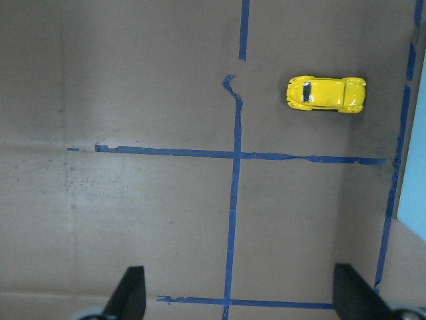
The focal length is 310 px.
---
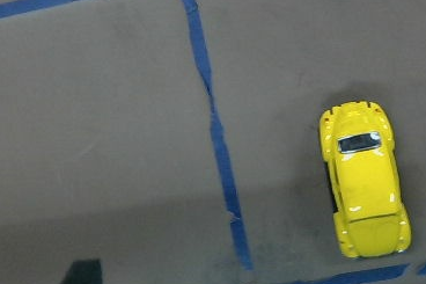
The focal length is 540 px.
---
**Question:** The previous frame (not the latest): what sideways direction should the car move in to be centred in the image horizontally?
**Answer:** Left

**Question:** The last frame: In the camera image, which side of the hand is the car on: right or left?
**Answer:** Right

